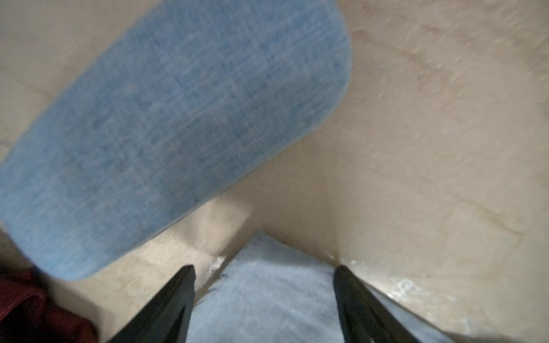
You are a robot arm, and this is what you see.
am i right that pixel column 142, row 295 is further from camera than pixel column 336, row 146
1. Yes
2. No
1. Yes
How far back from the lens is pixel column 446, row 71?
1. 2.9 in
2. 1.4 in
1. 2.9 in
Please estimate how far pixel column 78, row 251 lies from pixel column 451, row 275.
1. 6.2 in
2. 2.2 in
3. 3.7 in
4. 1.3 in
1. 6.2 in
How far does pixel column 439, row 47 lie from the point of view of this shot?
1. 2.9 in
2. 4.7 in
1. 2.9 in
Taking depth into account, what's the distance between pixel column 446, row 71 and pixel column 142, row 295?
1. 7.3 in
2. 29.9 in
3. 18.7 in
4. 11.7 in
1. 7.3 in
What depth would a depth sensor at the camera report for pixel column 451, row 275?
1. 1.6 in
2. 3.4 in
2. 3.4 in
Camera distance of pixel column 78, row 251?
1. 4.3 in
2. 2.9 in
3. 9.4 in
4. 6.4 in
2. 2.9 in
